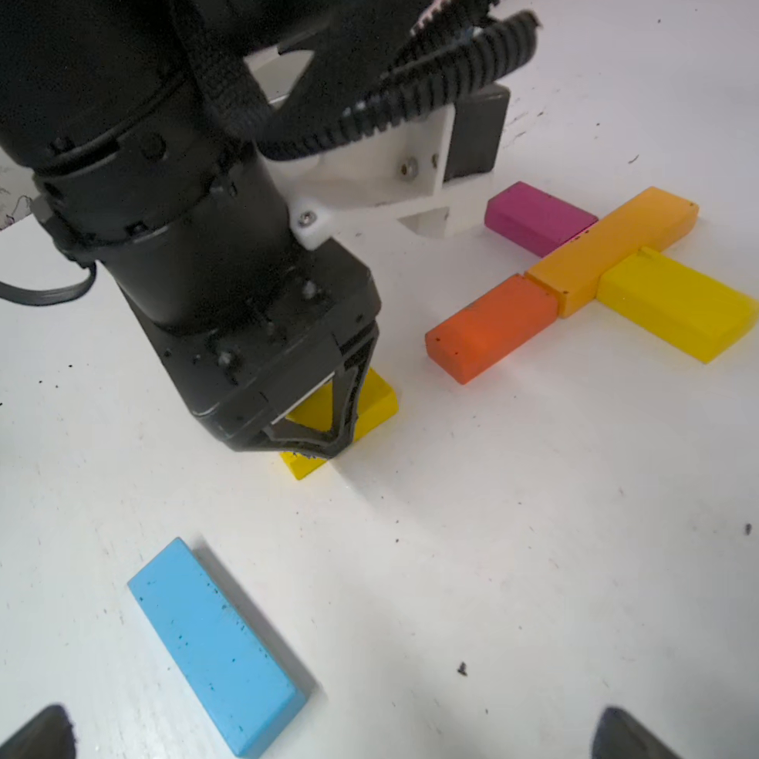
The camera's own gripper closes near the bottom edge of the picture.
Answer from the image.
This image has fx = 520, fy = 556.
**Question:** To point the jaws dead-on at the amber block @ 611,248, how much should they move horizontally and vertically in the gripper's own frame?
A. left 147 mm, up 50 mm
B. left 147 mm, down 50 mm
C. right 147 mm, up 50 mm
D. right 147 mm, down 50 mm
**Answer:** C.

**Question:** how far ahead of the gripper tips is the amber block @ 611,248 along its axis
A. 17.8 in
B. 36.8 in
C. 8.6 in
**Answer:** C.

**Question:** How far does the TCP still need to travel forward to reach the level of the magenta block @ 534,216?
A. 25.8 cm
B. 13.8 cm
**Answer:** A.

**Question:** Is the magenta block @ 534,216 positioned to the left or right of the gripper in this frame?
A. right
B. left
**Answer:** A.

